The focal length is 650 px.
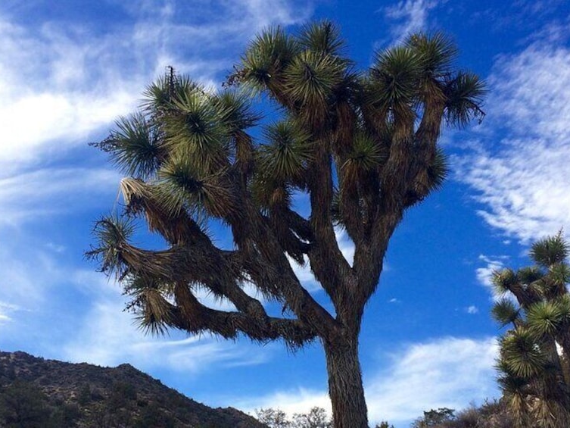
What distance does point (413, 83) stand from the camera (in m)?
10.9

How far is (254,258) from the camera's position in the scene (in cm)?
982

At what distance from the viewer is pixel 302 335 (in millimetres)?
10046

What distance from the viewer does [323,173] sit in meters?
10.3

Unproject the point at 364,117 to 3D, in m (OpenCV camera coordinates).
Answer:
(1.38, -1.67, 11.16)

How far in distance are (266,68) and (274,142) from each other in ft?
4.93

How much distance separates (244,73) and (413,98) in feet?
9.63

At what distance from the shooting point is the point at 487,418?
21200 mm

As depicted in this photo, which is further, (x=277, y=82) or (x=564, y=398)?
(x=564, y=398)

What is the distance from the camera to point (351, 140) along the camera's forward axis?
34.9 feet

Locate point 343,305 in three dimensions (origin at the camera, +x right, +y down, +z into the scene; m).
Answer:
(0.91, 1.42, 10.03)

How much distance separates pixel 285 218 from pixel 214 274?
1.52m

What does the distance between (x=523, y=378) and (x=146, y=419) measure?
60.3 feet

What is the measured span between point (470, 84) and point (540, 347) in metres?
7.10

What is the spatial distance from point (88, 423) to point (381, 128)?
20.8m

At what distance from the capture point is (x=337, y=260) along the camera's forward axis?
33.4ft

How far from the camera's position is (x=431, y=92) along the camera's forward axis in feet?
37.1

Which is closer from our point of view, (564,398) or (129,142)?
(129,142)

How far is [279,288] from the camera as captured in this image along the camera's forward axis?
9.85m

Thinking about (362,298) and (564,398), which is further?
(564,398)

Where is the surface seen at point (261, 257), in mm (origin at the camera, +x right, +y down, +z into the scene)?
(-358, 670, 9846)
